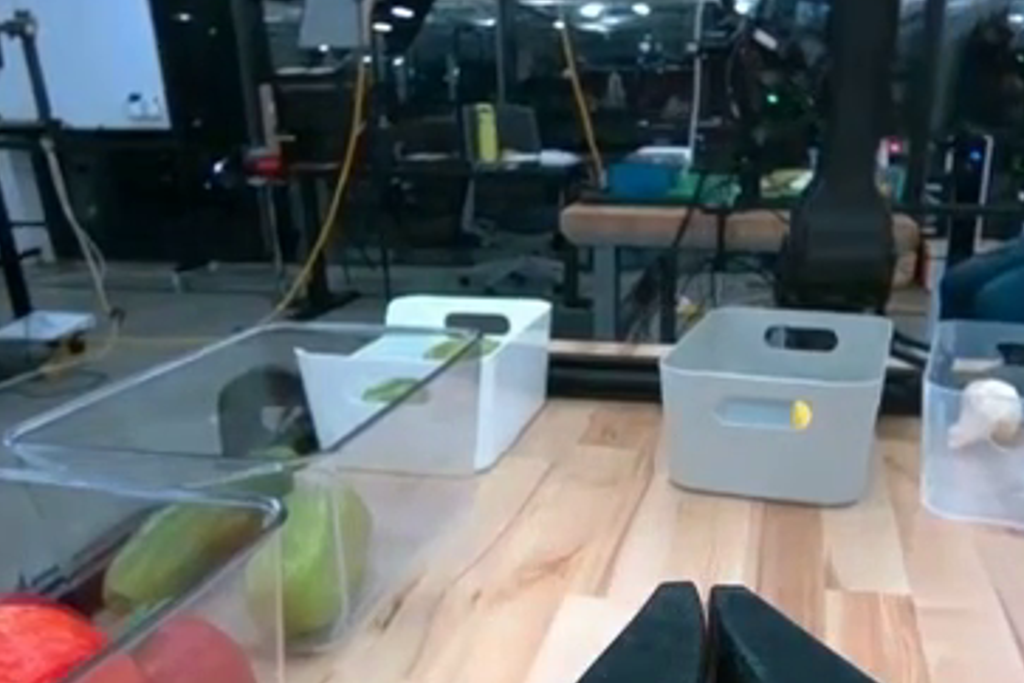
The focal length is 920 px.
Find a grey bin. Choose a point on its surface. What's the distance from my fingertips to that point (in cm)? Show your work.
Where the fingertips would meet: pixel (702, 632), depth: about 11.0 cm
Grey bin: pixel (763, 410), depth: about 53.8 cm
Ahead = object depth - fingertip depth = 53.8 - 11.0 = 42.8 cm
Right of the fingertips: about 7.5 cm
Down from the fingertips: about -5.5 cm
Distance = sqrt(ahead^2 + right^2 + down^2) = sqrt(42.8^2 + 7.5^2 + (-5.5)^2) = 43.8 cm
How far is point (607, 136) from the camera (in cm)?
369.5
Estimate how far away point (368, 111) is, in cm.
358.2
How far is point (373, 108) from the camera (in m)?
3.580
